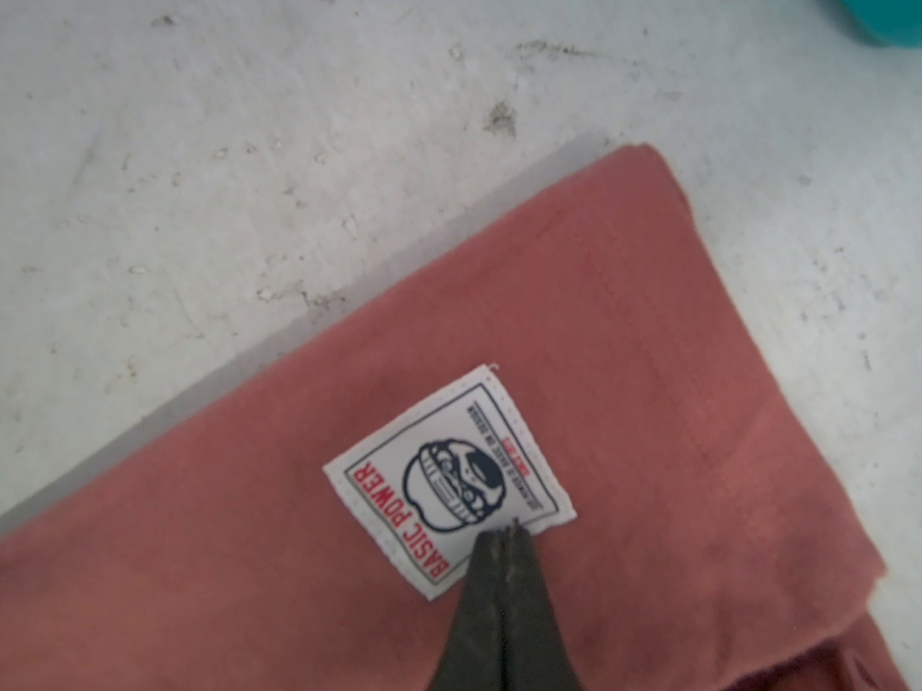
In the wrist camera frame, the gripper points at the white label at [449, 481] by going up.
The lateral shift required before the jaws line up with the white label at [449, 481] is 12 mm to the left.
